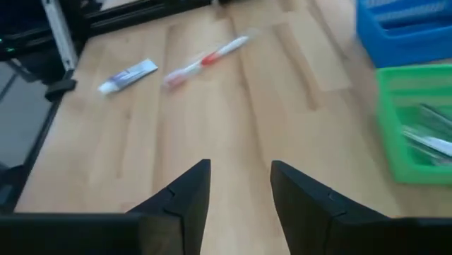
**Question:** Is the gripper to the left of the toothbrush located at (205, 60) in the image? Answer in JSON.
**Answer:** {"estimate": false}

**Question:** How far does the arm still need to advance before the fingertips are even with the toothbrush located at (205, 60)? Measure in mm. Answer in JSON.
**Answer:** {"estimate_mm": 295}

